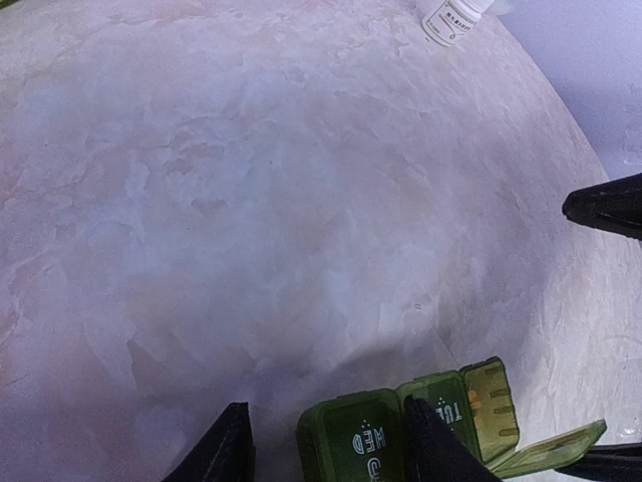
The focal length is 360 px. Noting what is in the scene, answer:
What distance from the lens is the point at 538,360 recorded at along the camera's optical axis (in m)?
0.170

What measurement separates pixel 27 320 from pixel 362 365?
11.3 cm

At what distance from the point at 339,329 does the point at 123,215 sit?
84 mm

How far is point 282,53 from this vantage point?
0.526ft

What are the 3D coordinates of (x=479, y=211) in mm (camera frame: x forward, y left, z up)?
(186, -89, 17)

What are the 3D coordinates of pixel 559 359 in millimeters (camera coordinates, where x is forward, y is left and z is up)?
(180, -150, -75)

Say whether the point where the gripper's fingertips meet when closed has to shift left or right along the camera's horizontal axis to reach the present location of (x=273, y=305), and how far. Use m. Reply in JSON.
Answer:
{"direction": "left", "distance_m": 0.017}

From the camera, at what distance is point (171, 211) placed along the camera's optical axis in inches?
4.36

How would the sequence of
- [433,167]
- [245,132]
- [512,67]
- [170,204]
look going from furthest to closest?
1. [512,67]
2. [433,167]
3. [245,132]
4. [170,204]

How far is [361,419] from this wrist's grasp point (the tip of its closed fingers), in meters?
0.011

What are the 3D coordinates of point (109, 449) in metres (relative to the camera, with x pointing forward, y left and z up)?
(0.077, 0.061, -0.060)

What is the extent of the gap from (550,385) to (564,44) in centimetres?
50.7

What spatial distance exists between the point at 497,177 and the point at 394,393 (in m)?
0.168

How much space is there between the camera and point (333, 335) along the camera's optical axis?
0.122 metres

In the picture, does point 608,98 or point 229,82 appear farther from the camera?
point 608,98

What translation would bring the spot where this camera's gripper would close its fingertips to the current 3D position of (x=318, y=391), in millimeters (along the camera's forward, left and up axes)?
(18, 2, 1)

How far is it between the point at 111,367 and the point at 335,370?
2.88 inches

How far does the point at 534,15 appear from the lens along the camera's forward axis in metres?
0.405

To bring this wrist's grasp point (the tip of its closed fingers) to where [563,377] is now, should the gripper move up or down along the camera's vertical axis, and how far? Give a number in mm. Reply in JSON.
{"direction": "down", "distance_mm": 35}

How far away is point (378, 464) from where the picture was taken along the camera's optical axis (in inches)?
3.34

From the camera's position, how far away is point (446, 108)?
21.0 cm

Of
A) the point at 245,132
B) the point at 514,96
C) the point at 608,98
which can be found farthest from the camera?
the point at 608,98

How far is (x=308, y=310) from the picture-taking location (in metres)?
0.121

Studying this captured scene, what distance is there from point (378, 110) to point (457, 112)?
0.075 metres

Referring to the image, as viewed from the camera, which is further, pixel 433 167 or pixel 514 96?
pixel 514 96

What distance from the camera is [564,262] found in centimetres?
22.0
